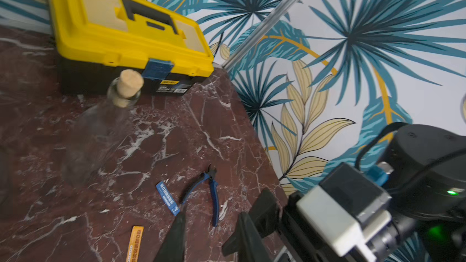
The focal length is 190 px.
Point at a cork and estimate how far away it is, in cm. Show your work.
Pixel: (130, 84)
Endpoints: (125, 97), (134, 70)
Apparent size = √((134 - 125)² + (97 - 70)²) = 28 px
True size ≈ 2.8 cm
Distance from the camera = focal length · true size / apparent size = 190 · 2.8 / 28 = 19.0 cm
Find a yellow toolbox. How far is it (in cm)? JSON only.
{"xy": [115, 32], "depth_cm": 33.8}
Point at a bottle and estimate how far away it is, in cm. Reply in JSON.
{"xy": [102, 127], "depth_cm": 22.4}
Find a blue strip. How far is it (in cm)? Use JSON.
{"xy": [168, 200], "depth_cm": 44.0}
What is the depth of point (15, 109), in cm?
33.9
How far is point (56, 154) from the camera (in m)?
0.346
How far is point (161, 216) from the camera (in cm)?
41.4
